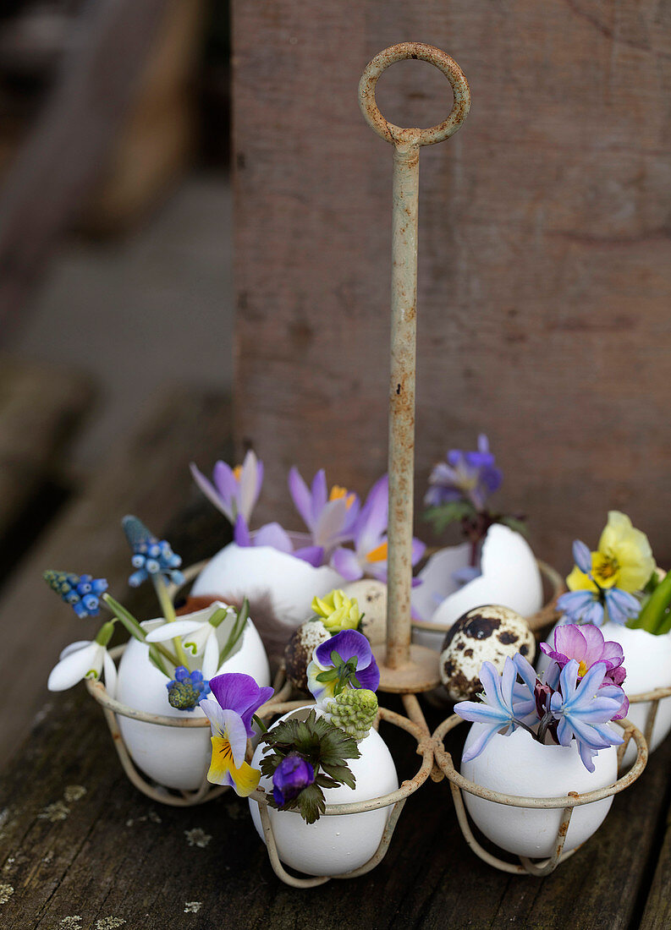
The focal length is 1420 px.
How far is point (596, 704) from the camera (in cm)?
38.7
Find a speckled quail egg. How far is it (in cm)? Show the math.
Location: (481, 648)
Opposite edges: (442, 681), (519, 615)
Size in pixels = sqrt((519 - 442)^2 + (681 - 615)^2) = 101 px
Real size ≈ 3.2 cm
Depth = focal length * real size / size in pixels = 1420 * 3.2 / 101 = 45.0 cm
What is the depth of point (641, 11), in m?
0.50
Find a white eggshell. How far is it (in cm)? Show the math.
Location: (151, 697)
Opposite edges: (140, 766), (232, 621)
Size in pixels = sqrt((232 - 140)^2 + (766 - 621)^2) = 172 px
Real size ≈ 5.3 cm
Depth = focal length * real size / size in pixels = 1420 * 5.3 / 172 = 43.8 cm
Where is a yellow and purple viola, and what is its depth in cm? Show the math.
Location: (233, 729)
Opposite edges: (234, 671), (235, 792)
Size in pixels = sqrt((235 - 234)^2 + (792 - 671)^2) = 121 px
Real size ≈ 3.4 cm
Depth = focal length * real size / size in pixels = 1420 * 3.4 / 121 = 39.9 cm
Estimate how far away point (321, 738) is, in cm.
39.3
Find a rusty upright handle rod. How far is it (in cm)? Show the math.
Location: (404, 316)
Opposite edges: (395, 665), (414, 42)
Size in pixels = sqrt((414 - 395)^2 + (665 - 42)^2) = 623 px
Real size ≈ 18.5 cm
Depth = focal length * real size / size in pixels = 1420 * 18.5 / 623 = 42.2 cm
